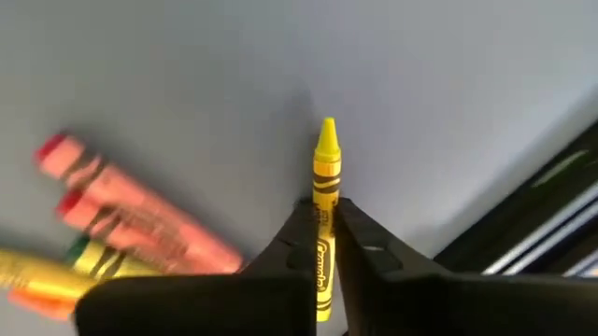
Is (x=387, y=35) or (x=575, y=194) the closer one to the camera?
(x=387, y=35)

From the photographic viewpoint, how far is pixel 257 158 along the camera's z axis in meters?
0.082

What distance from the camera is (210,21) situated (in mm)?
66

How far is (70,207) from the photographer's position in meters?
0.074

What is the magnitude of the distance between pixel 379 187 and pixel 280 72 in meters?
0.051

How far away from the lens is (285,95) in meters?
0.076

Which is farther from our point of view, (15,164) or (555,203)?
(555,203)

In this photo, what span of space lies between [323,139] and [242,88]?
1.01 inches

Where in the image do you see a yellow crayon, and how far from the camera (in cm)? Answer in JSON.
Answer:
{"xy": [325, 201], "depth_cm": 9.4}

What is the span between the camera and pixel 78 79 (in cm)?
6.4

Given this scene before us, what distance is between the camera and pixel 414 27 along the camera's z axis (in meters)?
0.077

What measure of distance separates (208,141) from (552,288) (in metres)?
0.070

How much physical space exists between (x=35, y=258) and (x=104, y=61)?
0.060 meters

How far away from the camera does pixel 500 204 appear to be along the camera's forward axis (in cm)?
12.1

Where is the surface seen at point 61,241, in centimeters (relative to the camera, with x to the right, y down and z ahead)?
(-6.5, 2.1, 8.2)

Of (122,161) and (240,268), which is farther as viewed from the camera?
(240,268)

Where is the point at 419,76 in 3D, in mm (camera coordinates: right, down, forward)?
(34, -25, 84)

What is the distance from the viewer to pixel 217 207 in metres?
0.087
